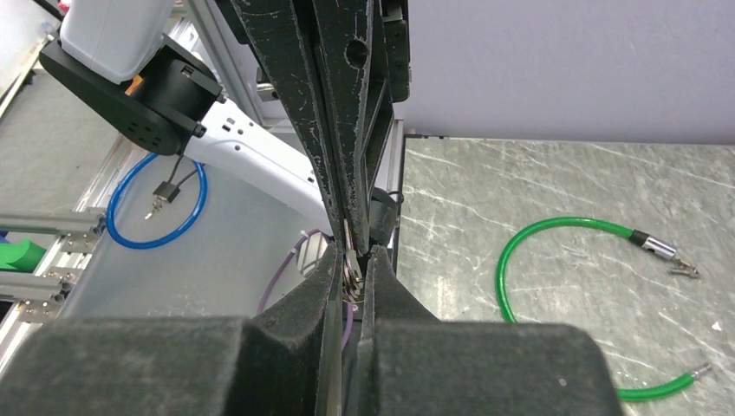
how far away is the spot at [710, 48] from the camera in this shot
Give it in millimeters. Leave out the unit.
552
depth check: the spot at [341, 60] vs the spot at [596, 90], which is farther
spot at [596, 90]
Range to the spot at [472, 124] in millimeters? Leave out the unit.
712
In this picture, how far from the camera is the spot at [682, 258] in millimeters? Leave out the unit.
553
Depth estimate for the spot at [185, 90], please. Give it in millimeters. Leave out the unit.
368
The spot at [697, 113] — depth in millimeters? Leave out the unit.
649
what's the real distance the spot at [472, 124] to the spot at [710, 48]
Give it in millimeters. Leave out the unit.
359
